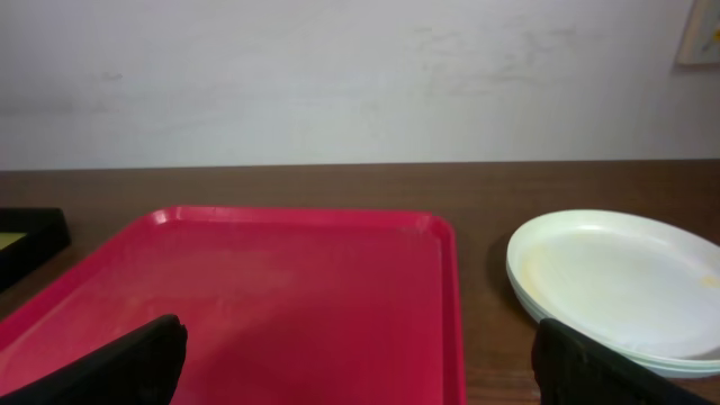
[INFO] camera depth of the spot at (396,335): 30.5 cm
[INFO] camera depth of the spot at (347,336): 30.8 cm
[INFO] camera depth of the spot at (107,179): 66.5 cm
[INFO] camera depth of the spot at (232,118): 63.0 cm
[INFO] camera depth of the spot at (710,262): 32.1 cm
